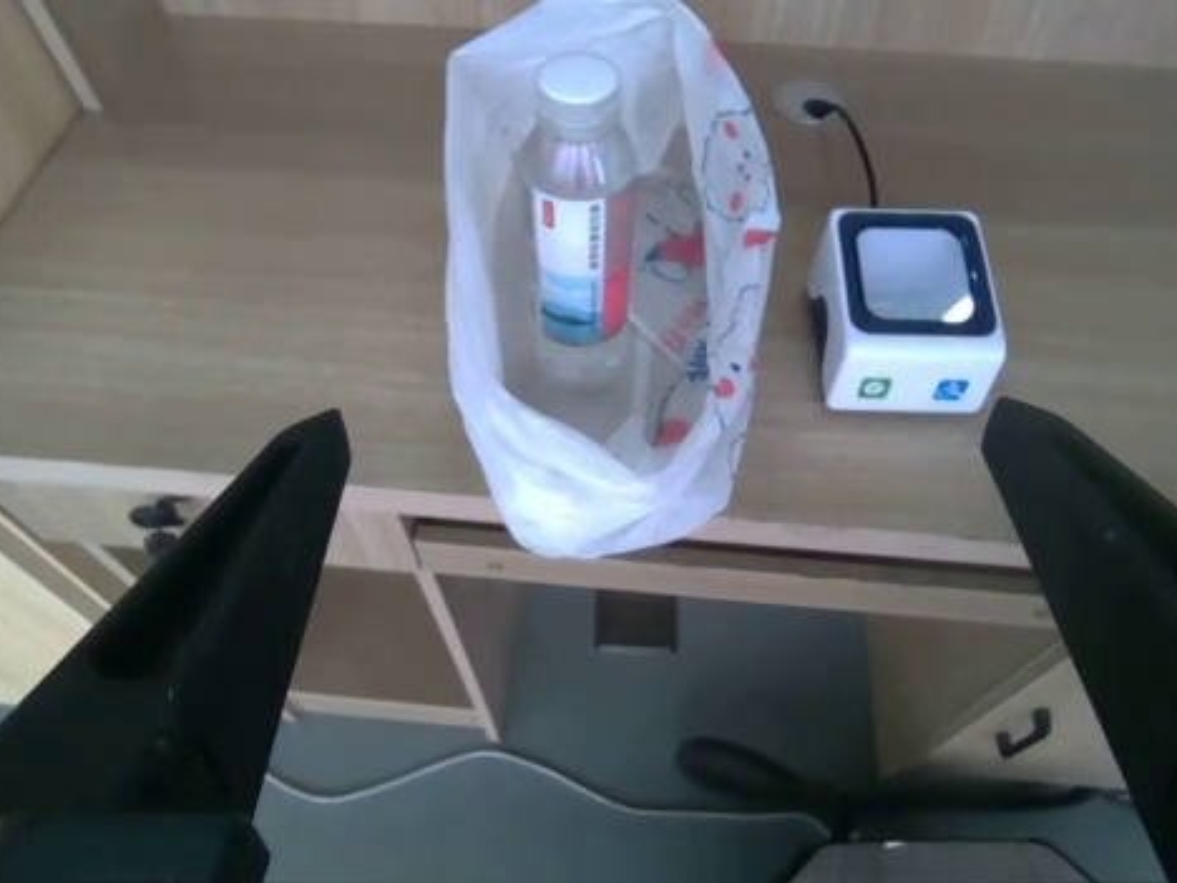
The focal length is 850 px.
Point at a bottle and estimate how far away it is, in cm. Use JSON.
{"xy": [577, 154], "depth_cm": 37.2}
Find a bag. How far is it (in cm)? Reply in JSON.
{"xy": [604, 494], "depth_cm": 39.7}
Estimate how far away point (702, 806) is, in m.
1.033
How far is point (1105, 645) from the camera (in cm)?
9.7
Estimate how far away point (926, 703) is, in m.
0.911
